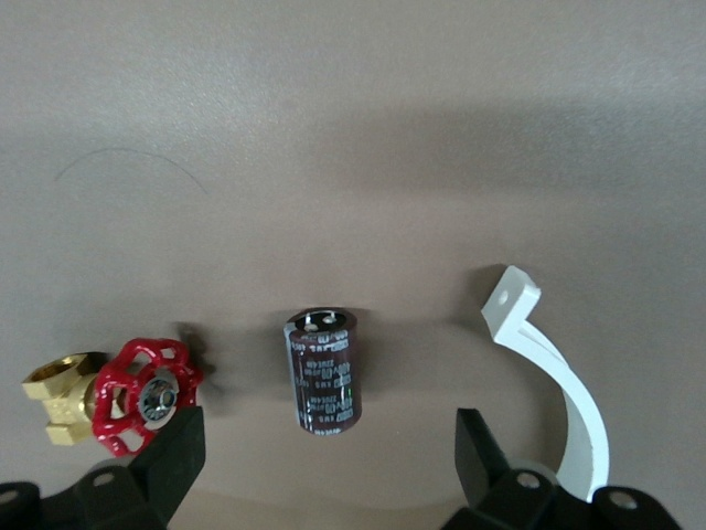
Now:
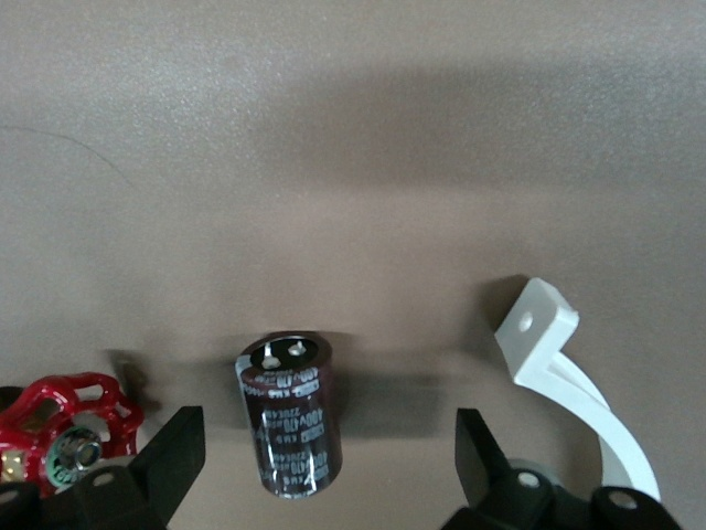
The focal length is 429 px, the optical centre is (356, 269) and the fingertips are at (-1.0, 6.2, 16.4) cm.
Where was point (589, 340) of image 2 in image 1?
[554, 316]
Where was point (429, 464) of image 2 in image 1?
[429, 414]
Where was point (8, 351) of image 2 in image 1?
[97, 322]
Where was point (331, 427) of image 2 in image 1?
[354, 380]
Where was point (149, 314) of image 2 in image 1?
[212, 293]
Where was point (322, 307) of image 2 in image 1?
[348, 288]
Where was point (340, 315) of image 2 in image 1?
[362, 294]
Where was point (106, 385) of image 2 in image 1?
[178, 349]
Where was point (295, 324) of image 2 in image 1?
[326, 301]
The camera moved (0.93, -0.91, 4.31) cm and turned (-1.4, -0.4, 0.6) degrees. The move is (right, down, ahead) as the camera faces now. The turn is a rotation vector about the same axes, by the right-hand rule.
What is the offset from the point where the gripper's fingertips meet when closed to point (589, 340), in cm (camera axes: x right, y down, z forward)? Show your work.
In image 1: (554, 316)
Lens distortion: small
Without the rotation = (554, 316) rotated by (1.4, 0.4, -0.6) degrees = (558, 303)
Disparity in y = 303 - 340 = -37 px
Pixels from centre = 303 - 269 = 34 px
Depth = (focal length * move down - pixels from centre * move ahead) / disparity = (429 * (-0.91) - 34 * 4.31) / (-37) = (-390.39 - 146.54) / (-37) = -536.93 / (-37) = 14.5 cm
Right of the camera = (x - centre x) * depth / focal length = (589 - 356) * 14.5 / 429 = 7.9 cm
Down from the camera = (y - centre y) * depth / focal length = (340 - 269) * 14.5 / 429 = 2.4 cm
Offset = (right, down, depth) - fingertips = (7.9, 2.4, 14.5) - (-1.0, 6.2, 16.4) = (8.9, -3.8, -1.9) cm
Would the fingertips close on that exact spot? no
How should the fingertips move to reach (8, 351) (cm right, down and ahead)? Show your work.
In image 1: (97, 322)
Lens distortion: small
Without the rotation = (97, 322) rotated by (1.4, 0.4, -0.6) degrees = (102, 314)
Disparity in x = 102 - 8 = 94 px
Pixels from centre = 102 - 356 = -254 px
Depth = (focal length * move right - pixels from centre * move ahead) / disparity = (429 * 0.93 - (-254) * 4.31) / 94 = (398.97 - (-1094.74)) / 94 = 1493.71 / 94 = 15.9 cm
Right of the camera ≈ -13.1 cm
Down from the camera ≈ 3.1 cm
Offset = (right, down, depth) - fingertips = (-13.1, 3.1, 15.9) - (-1.0, 6.2, 16.4) = (-12.1, -3.1, -0.5) cm
Would the fingertips close on that exact spot? no
